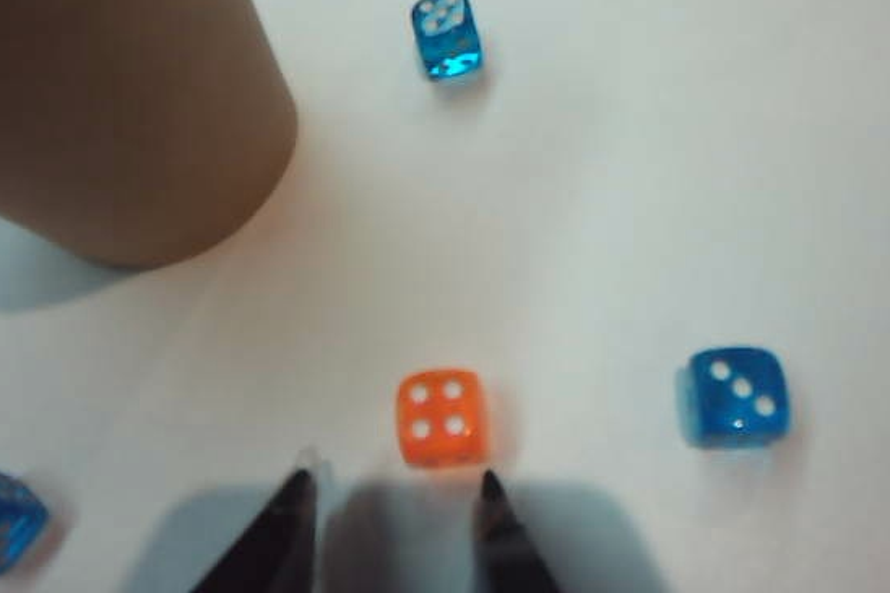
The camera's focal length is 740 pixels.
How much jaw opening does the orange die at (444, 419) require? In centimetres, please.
Somewhere near 1.2 cm.

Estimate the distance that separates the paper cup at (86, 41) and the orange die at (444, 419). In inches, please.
Somewhere around 2.6 in.

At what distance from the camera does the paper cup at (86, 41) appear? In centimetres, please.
The paper cup at (86, 41) sits about 8.8 cm away.

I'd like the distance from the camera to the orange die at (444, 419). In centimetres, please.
Looks like 10.2 cm.

